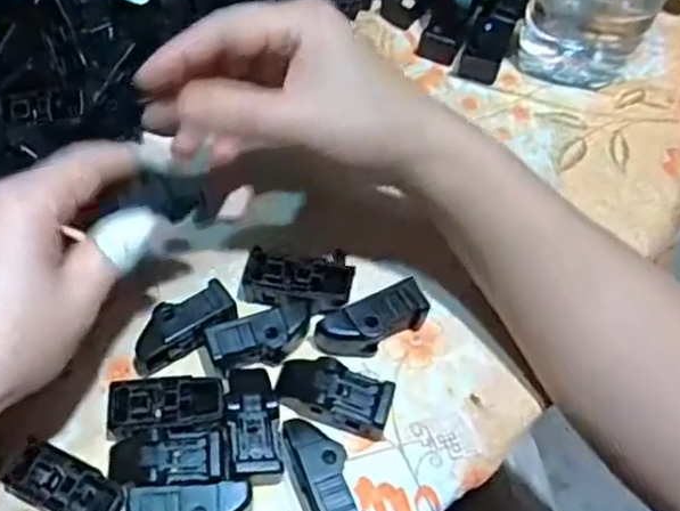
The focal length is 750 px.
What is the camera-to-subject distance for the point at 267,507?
30.8 cm

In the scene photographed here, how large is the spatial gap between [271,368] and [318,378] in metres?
0.024

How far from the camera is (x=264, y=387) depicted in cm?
32.2

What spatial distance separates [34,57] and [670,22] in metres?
0.372

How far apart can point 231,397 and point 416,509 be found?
87 mm

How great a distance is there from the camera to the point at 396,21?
46.0cm

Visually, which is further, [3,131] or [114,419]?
[3,131]

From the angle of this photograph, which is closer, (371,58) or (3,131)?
(371,58)

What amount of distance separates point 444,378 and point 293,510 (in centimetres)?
9.0

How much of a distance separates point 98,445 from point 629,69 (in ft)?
1.162

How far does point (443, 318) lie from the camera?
0.360m

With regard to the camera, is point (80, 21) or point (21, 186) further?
point (80, 21)

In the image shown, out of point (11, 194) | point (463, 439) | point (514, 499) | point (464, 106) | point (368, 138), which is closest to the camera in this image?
point (11, 194)

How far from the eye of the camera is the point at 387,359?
0.346 m

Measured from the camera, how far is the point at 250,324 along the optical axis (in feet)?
1.068

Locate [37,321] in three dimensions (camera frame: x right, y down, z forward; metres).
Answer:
(-0.101, 0.022, 0.239)

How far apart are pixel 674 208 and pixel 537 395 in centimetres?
13.4

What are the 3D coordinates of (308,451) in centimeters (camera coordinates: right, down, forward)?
(-1.3, 7.7, 30.1)

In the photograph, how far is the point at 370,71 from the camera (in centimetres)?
29.7

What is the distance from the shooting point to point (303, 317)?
1.087 ft

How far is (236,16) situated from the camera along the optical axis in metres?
0.294

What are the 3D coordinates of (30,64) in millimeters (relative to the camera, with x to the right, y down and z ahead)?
(-163, -101, 375)

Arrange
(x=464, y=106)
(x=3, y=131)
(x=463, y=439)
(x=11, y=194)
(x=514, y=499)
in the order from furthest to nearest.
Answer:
(x=514, y=499) → (x=464, y=106) → (x=3, y=131) → (x=463, y=439) → (x=11, y=194)
